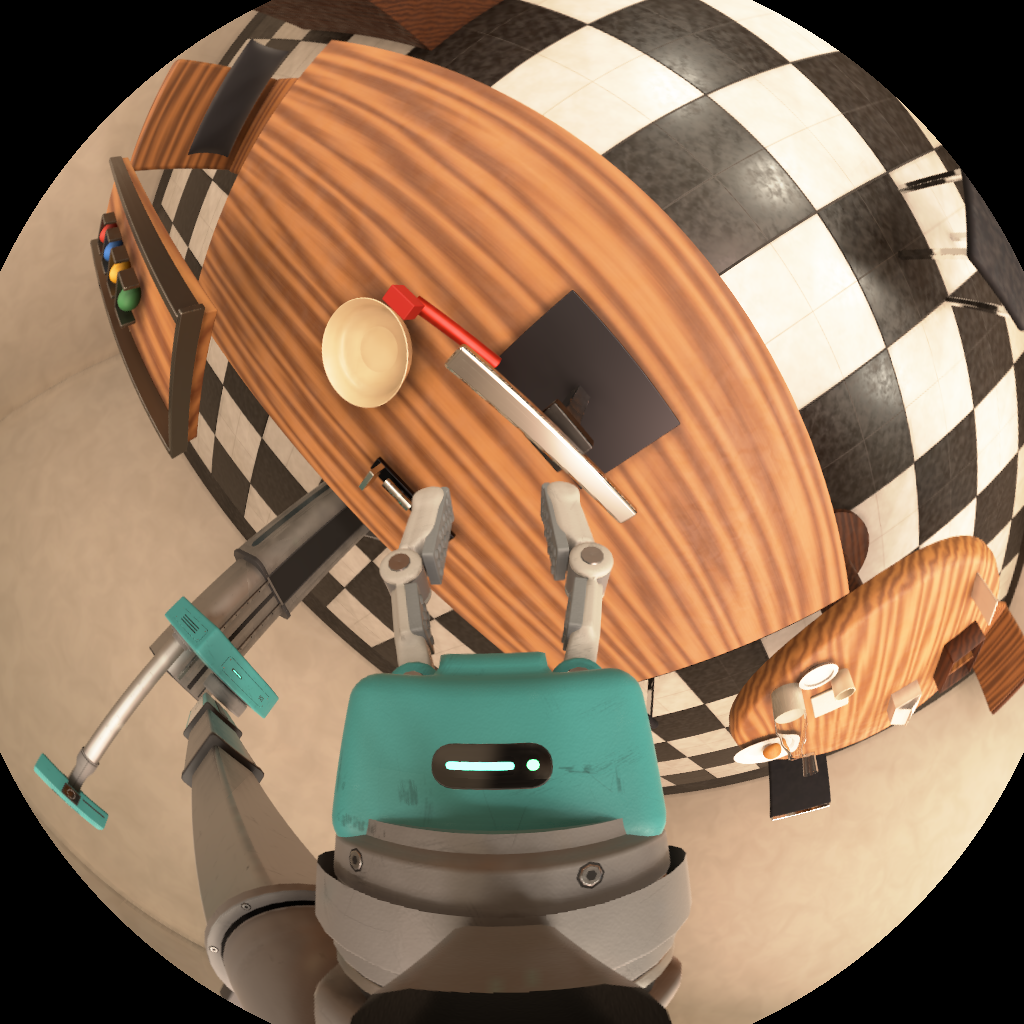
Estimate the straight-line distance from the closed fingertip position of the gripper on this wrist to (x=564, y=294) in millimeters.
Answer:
422

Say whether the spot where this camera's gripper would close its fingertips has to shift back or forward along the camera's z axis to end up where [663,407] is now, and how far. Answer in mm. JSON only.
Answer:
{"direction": "forward", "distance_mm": 310}

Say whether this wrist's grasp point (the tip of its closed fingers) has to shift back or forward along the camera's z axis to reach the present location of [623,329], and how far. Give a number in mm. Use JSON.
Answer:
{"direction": "forward", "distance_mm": 286}

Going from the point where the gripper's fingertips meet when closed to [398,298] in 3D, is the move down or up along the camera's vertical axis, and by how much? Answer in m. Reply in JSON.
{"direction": "up", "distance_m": 0.254}

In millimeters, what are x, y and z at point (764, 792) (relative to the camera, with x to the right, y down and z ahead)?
(3377, 3751, 2526)

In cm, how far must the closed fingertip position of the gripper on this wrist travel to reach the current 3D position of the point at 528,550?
54.7

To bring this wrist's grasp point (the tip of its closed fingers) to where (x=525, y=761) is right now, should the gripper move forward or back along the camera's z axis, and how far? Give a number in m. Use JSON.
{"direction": "back", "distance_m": 0.077}

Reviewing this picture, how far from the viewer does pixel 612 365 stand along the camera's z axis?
1.385 feet

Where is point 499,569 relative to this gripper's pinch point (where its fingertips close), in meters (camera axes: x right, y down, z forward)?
(-0.021, 0.119, 0.592)

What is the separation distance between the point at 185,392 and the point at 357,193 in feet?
1.479

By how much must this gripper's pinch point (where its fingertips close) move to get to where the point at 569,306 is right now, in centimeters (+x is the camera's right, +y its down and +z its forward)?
(8.3, -27.7, 27.5)

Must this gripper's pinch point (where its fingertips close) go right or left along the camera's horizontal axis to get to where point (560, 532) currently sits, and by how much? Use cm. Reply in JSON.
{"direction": "right", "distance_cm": 2.0}

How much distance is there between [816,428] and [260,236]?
187.6 cm

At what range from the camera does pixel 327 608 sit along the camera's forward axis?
2.859 m

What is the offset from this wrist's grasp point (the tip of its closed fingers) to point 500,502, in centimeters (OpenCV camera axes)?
(-1.5, -2.0, 50.0)

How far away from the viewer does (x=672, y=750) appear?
2586mm

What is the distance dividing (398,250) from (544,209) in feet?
0.791

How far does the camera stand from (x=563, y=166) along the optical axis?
0.291 meters

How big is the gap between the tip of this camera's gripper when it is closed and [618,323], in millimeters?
414

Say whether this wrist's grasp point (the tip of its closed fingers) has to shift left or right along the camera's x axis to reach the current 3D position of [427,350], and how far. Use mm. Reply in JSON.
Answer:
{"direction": "left", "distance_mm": 132}
